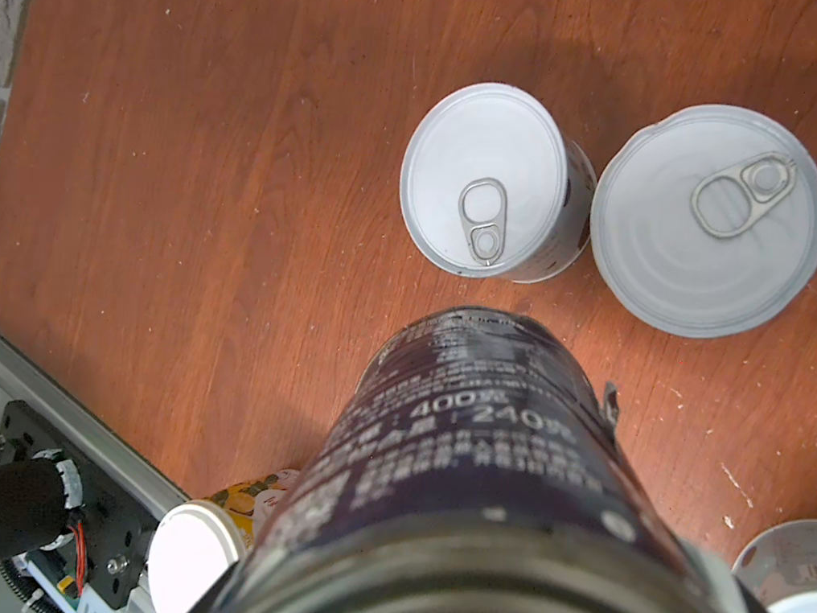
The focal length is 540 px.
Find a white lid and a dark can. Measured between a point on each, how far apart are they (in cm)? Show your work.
White lid: pixel (704, 285), depth ≈ 18.6 cm
Dark can: pixel (467, 610), depth ≈ 5.3 cm
Gap across the image ≈ 8.5 cm
Depth gap = 18.6 - 5.3 = 13.3 cm
Straight-line distance = sqrt(gap across the image^2 + depth gap^2) = sqrt(8.5^2 + 13.3^2) = 15.8 cm
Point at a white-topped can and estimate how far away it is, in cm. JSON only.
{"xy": [499, 182], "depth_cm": 22.1}
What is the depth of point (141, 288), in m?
0.414
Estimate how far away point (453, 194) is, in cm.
23.0
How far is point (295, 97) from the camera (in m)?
0.353
